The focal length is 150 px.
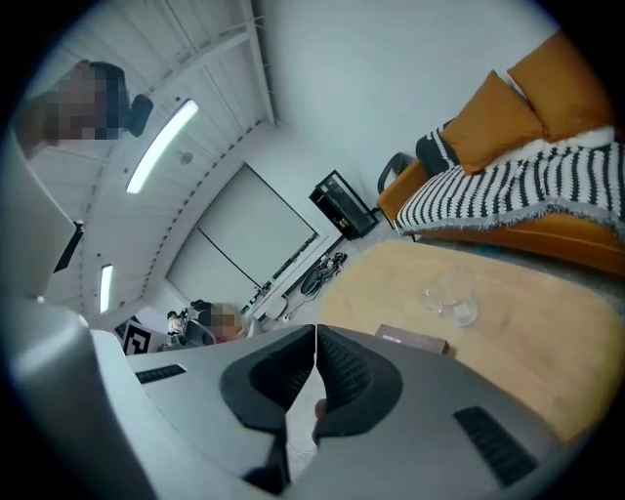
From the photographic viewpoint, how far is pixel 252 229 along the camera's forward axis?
311.4 centimetres

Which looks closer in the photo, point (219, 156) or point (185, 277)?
point (219, 156)

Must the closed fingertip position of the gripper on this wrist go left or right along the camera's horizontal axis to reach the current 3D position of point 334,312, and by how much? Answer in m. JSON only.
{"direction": "right", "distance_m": 0.079}

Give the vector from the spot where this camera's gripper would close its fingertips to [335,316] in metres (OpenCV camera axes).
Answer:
(0.080, 0.200, 0.454)

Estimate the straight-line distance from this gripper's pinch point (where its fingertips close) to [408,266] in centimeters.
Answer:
46.9

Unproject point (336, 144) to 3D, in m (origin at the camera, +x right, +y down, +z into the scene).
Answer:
(0.301, -1.703, 1.993)

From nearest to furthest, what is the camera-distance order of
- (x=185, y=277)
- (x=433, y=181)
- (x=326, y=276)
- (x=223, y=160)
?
1. (x=433, y=181)
2. (x=326, y=276)
3. (x=223, y=160)
4. (x=185, y=277)

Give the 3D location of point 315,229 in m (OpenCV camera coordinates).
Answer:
(-0.024, -0.502, 3.157)

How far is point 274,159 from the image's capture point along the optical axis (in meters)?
2.765

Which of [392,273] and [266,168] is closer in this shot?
[392,273]

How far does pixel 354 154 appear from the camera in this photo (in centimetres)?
189.3

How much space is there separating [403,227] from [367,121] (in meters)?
1.237

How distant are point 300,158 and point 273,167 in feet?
1.917

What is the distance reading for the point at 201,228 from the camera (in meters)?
2.960

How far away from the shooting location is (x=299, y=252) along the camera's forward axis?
332.1cm

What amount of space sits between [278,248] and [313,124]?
8.193 feet

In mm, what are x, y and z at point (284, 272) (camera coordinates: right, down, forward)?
(-740, 451, 3325)

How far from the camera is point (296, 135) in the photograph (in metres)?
2.619

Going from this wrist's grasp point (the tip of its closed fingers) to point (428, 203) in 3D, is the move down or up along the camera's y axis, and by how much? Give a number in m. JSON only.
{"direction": "up", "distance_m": 0.356}

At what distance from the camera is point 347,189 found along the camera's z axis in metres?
2.215

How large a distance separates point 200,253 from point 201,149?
2.305m

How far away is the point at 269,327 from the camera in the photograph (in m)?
2.599

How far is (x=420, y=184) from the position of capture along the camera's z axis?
1.017 m

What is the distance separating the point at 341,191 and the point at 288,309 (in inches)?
87.89

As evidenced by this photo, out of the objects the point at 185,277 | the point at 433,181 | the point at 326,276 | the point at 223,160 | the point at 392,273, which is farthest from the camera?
the point at 185,277

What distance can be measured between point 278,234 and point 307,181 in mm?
1305

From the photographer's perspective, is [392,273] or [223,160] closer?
[392,273]
